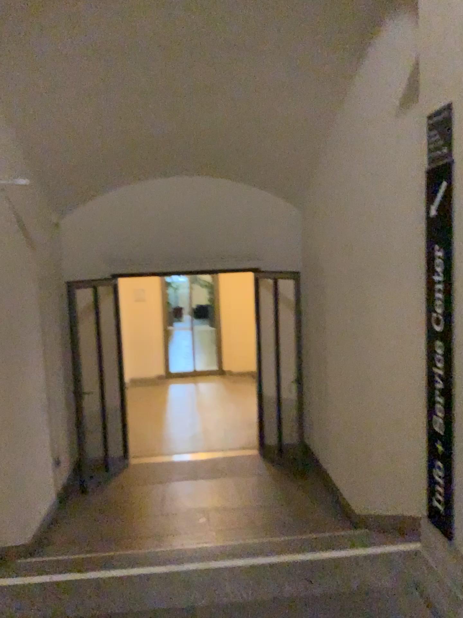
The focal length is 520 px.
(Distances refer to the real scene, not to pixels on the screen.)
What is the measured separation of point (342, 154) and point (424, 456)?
251cm

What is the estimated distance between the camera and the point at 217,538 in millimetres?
4379

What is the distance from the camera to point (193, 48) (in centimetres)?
411

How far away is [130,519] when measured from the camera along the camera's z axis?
4777mm

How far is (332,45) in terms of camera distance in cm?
386

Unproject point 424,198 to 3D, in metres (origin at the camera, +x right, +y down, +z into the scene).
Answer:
(0.79, -0.45, 2.15)

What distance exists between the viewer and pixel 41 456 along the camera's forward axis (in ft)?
15.0

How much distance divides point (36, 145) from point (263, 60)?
6.79 feet

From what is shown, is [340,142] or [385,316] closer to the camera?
[385,316]

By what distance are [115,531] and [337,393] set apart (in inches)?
92.4

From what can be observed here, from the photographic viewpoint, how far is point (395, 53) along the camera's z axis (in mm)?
3205

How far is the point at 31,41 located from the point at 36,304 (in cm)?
219

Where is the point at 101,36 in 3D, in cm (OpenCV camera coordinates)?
(-98, -203, 390)

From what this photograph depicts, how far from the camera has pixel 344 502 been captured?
15.4 feet

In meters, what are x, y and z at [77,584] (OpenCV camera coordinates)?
(-0.76, 1.35, 2.54)

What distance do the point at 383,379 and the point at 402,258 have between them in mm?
915

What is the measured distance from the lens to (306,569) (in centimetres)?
257

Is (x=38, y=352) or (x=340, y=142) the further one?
(x=38, y=352)

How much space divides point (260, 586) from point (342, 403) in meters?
2.54

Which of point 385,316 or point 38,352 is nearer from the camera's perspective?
point 385,316

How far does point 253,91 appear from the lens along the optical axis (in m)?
4.48

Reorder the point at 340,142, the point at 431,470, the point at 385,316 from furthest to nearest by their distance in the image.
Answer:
the point at 340,142 > the point at 385,316 > the point at 431,470

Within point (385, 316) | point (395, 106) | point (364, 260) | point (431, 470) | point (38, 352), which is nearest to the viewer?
point (431, 470)
